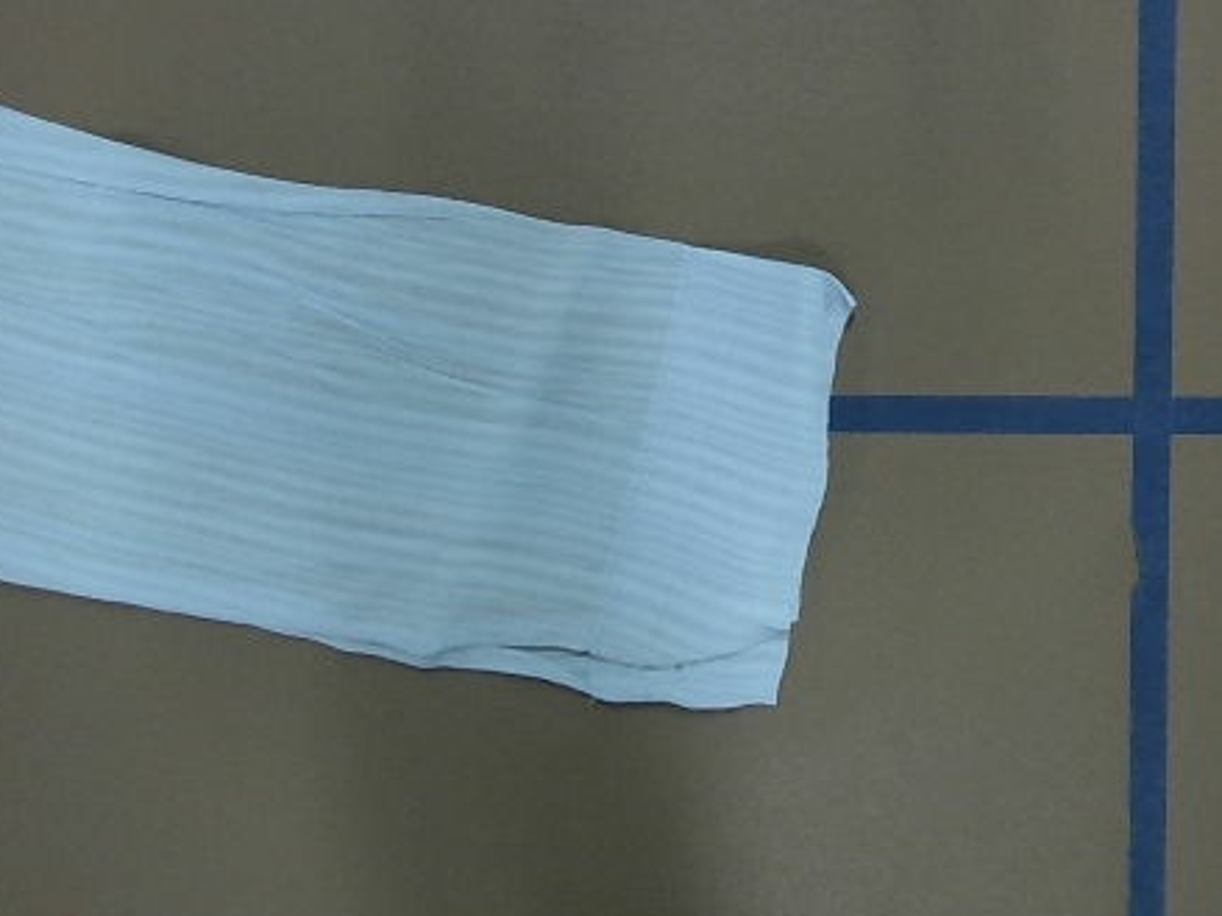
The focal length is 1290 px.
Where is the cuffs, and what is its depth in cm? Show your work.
Pixel: (379, 441)
Opposite edges: (247, 623), (340, 190)
Apparent size = √((340 − 247)² + (623 − 190)²) = 443 px
Actual size ≈ 11.8 cm
Distance = focal length × actual size ÷ apparent size = 1290 × 11.8 ÷ 443 = 34.4 cm
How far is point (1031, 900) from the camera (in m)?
0.34
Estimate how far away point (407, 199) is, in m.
0.34
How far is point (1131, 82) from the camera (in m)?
0.34
